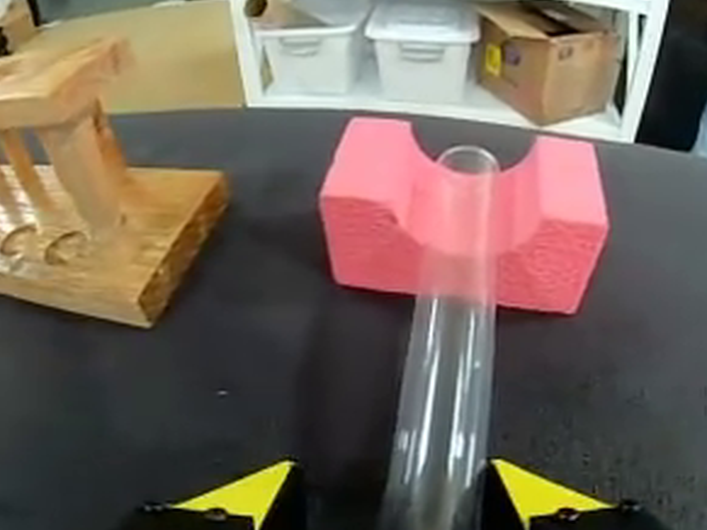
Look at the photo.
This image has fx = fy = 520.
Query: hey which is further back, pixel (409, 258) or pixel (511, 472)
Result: pixel (409, 258)
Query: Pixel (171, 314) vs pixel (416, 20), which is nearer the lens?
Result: pixel (171, 314)
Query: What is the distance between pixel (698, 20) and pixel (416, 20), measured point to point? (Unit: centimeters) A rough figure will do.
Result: 84
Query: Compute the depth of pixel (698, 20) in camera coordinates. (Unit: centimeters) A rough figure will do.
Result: 112
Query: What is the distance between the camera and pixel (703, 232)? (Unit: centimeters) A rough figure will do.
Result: 18
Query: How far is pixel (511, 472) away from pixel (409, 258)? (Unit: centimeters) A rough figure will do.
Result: 8
